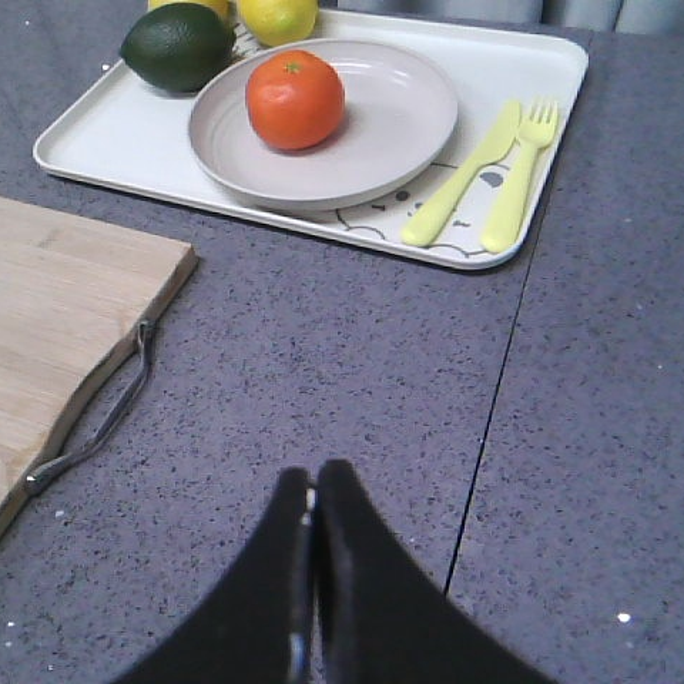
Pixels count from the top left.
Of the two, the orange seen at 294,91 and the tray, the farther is the tray.
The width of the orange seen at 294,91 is 69 mm.
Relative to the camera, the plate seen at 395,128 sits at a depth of 534 mm.
